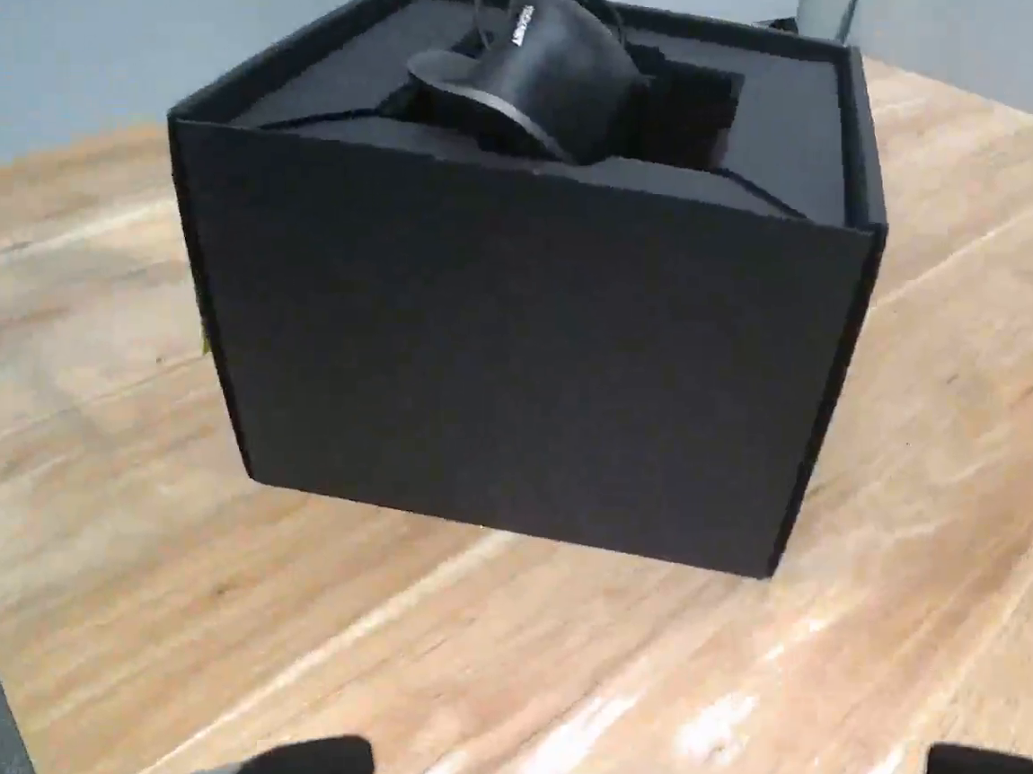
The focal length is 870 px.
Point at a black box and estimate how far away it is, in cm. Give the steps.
Location: (591, 356)
Endpoints: (178, 192), (861, 321)
Span in the image = √((861 − 178)² + (321 − 192)²) = 695 px
True span ≈ 22.2 cm
Distance = focal length × true span / span in the image = 870 × 22.2 / 695 = 27.8 cm
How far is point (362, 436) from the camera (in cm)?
33.0
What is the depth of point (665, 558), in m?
0.353
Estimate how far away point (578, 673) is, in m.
0.310
